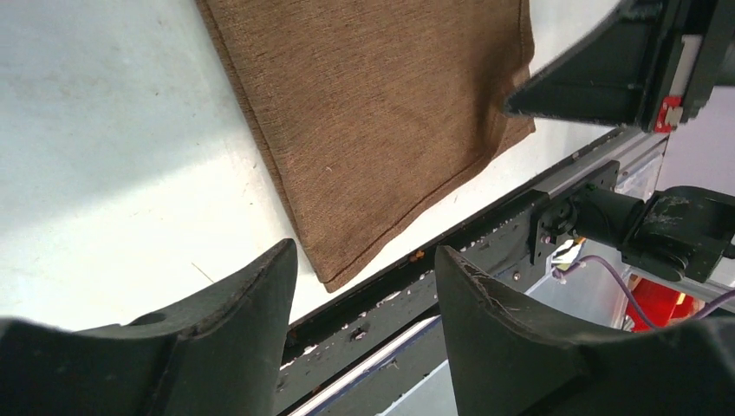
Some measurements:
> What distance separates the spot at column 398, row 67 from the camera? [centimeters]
about 23 centimetres
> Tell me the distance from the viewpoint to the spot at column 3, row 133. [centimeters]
about 14 centimetres
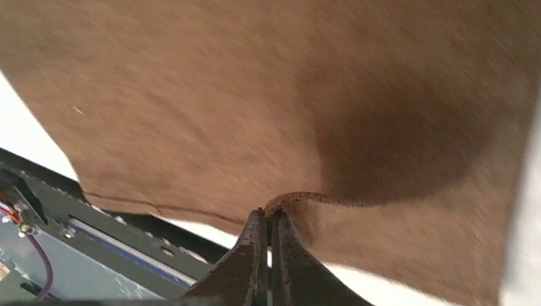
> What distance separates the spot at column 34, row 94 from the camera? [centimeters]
about 23 centimetres
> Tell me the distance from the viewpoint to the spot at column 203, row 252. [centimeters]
about 30 centimetres
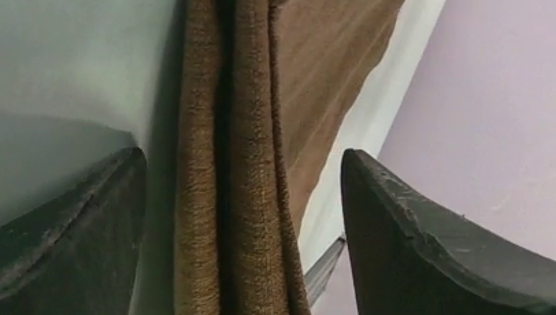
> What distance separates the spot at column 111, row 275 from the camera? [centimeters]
about 12 centimetres
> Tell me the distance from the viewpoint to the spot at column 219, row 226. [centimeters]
about 15 centimetres
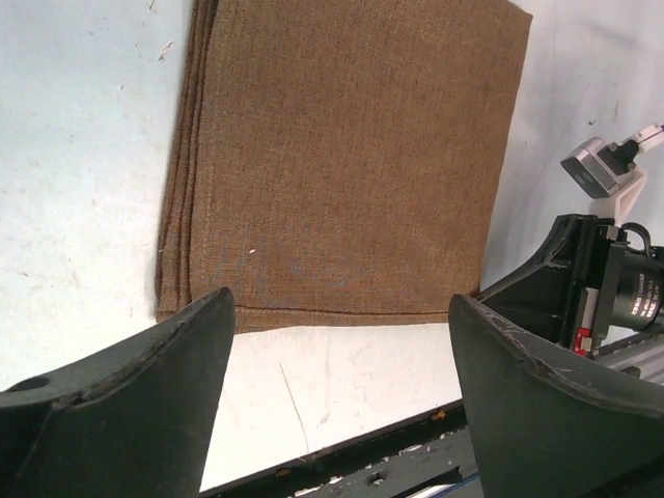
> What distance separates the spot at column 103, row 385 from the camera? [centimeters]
about 8 centimetres
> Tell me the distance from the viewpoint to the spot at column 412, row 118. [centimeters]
about 30 centimetres
